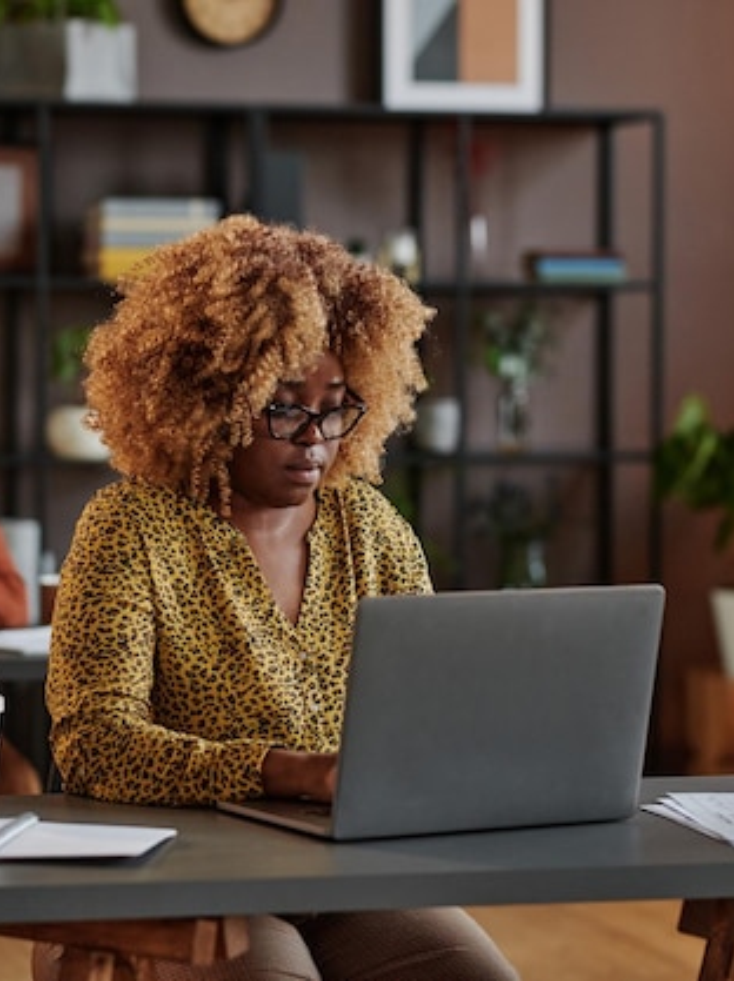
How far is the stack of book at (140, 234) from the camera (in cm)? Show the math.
Opposite edges: (92, 275), (218, 201)
Real size ≈ 37.5 cm
Size in pixels = sqrt((218 - 92)^2 + (275 - 201)^2) = 146 px
Focal length ≈ 2370 px
Depth = focal length * real size / size in pixels = 2370 * 37.5 / 146 = 608.7 cm
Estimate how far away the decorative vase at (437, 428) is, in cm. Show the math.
Opposite edges: (438, 396), (438, 454)
Real size ≈ 15.5 cm
Size in pixels = 454 - 396 = 58 px
Depth = focal length * real size / size in pixels = 2370 * 15.5 / 58 = 633.4 cm
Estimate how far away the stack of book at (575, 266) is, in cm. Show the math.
Opposite edges: (524, 267), (627, 270)
Real size ≈ 27.5 cm
Size in pixels = sqrt((627 - 524)^2 + (270 - 267)^2) = 103 px
Depth = focal length * real size / size in pixels = 2370 * 27.5 / 103 = 632.8 cm
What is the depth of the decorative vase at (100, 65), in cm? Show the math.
Opposite edges: (99, 22), (99, 101)
Real size ≈ 20.3 cm
Size in pixels = 101 - 22 = 79 px
Depth = focal length * real size / size in pixels = 2370 * 20.3 / 79 = 609.0 cm
